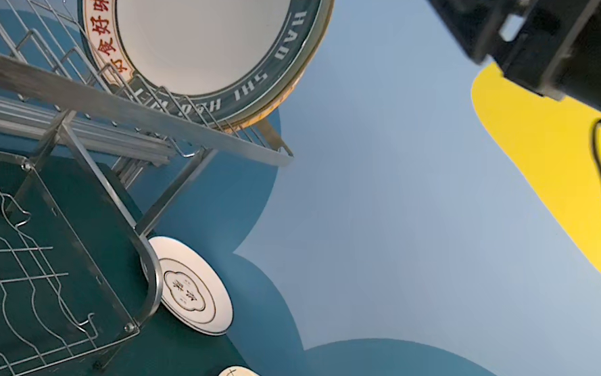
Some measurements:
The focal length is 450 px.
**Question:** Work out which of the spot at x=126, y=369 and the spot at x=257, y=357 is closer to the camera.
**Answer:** It's the spot at x=126, y=369.

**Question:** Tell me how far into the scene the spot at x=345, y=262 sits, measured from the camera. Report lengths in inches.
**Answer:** Somewhere near 30.7 inches.

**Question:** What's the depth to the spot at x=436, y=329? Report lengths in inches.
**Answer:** It's 28.7 inches away.

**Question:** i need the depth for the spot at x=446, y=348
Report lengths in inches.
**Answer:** It's roughly 28.4 inches from the lens.

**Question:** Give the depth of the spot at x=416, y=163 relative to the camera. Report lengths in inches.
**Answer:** Approximately 29.8 inches.

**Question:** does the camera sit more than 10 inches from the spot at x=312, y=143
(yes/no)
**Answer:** yes

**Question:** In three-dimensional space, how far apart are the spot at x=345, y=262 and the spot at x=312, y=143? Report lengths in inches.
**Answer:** Straight line: 7.7 inches.

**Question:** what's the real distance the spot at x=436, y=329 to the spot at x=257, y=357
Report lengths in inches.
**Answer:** Somewhere around 12.7 inches.

